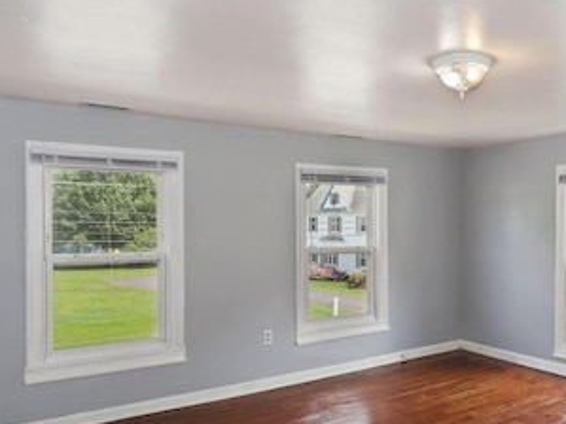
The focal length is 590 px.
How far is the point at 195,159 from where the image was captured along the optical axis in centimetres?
490

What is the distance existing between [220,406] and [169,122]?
7.37 feet

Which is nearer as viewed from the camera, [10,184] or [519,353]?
[10,184]

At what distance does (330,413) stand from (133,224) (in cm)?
207

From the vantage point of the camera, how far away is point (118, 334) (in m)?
4.78

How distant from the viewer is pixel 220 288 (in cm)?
500

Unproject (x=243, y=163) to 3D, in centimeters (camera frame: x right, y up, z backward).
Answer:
(-31, 41, -510)

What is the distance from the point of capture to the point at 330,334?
18.1 ft

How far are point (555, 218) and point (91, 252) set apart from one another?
3928mm

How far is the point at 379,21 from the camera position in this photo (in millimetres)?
2313

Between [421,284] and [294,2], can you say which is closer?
[294,2]

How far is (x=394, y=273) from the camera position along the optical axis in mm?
5883

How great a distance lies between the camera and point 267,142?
5.21 meters

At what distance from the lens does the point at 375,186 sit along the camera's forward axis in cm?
580

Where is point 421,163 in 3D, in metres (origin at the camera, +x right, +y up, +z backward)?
(1.45, 0.51, -6.01)

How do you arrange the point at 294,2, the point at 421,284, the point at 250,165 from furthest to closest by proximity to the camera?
1. the point at 421,284
2. the point at 250,165
3. the point at 294,2

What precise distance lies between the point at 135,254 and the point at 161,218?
33 cm

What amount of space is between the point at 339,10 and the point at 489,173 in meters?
4.17

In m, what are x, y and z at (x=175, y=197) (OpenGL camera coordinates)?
(-0.81, 0.12, -4.85)

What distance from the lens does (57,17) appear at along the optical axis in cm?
254

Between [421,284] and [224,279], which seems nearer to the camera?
[224,279]

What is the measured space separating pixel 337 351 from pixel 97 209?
244cm

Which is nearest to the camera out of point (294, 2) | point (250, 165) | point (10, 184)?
point (294, 2)
